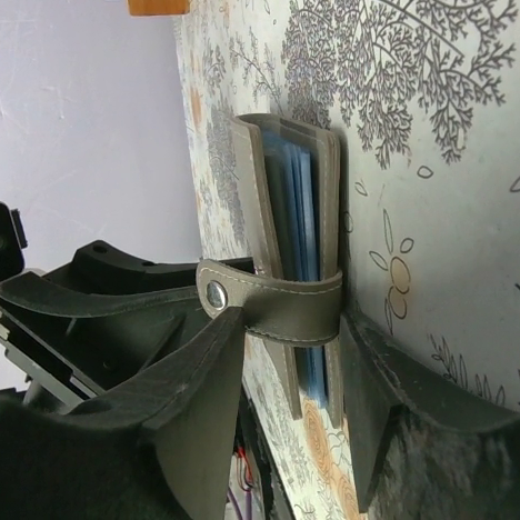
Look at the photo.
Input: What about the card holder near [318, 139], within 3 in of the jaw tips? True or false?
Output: True.
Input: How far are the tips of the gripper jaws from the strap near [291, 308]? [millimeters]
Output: 9 mm away.
